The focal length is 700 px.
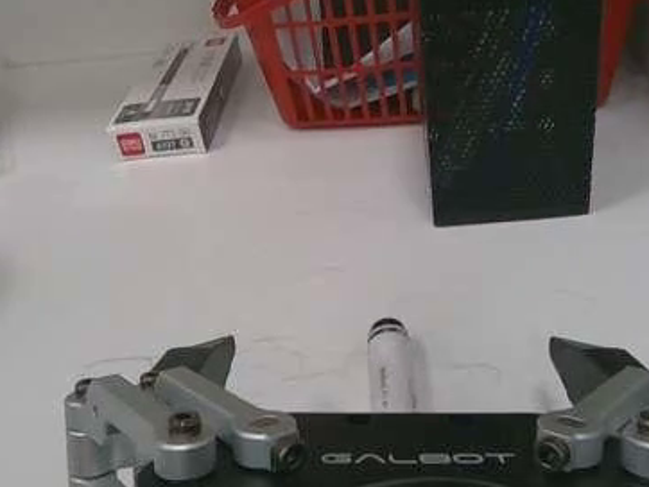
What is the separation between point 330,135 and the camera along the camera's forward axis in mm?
416

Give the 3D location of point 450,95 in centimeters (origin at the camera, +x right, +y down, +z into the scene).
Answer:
(5.3, -6.1, 28.6)

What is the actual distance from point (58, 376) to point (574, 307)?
0.203 meters

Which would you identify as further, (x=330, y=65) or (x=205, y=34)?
(x=205, y=34)

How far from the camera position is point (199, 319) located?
11.73 inches

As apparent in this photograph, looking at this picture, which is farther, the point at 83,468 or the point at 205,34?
the point at 205,34

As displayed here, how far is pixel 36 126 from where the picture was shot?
490 millimetres

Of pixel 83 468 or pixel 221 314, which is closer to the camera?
pixel 83 468

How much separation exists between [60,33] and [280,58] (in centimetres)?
28.1

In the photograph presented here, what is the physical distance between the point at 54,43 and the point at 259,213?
0.336 meters

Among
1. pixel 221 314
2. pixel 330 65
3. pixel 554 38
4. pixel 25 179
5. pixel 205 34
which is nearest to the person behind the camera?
pixel 554 38

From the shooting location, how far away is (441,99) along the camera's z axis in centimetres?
28.7

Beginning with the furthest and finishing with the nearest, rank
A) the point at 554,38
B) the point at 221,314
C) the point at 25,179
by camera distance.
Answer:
the point at 25,179 → the point at 221,314 → the point at 554,38

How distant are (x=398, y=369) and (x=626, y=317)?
91 mm

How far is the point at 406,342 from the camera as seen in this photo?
0.257 meters

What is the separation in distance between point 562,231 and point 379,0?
0.154 meters

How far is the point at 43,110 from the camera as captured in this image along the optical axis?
0.510 metres

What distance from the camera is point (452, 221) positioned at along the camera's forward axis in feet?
1.059

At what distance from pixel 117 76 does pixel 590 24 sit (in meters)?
0.392

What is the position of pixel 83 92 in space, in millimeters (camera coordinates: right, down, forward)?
(-181, -115, 530)

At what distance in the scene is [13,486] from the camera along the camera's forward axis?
24.4 cm

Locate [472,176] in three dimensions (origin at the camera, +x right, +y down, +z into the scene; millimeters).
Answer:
(66, -30, 307)

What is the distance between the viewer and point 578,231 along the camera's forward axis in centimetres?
30.7
